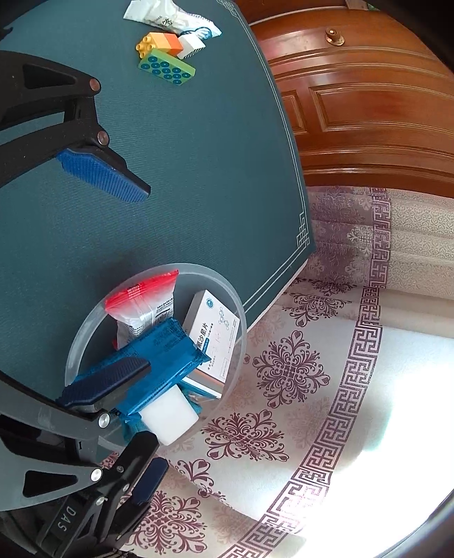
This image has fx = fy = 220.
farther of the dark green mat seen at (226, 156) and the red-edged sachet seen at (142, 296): the dark green mat
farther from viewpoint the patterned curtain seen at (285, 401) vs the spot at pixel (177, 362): the patterned curtain seen at (285, 401)
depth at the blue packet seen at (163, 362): 15 cm
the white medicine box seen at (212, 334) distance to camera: 22 cm
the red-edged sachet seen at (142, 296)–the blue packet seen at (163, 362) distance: 5 cm
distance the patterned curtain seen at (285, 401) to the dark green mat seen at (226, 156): 38 cm
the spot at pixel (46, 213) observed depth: 13 cm
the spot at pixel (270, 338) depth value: 36 cm
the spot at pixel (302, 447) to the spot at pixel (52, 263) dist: 37 cm
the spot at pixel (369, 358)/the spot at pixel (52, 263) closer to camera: the spot at pixel (52, 263)
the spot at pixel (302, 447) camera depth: 21 cm
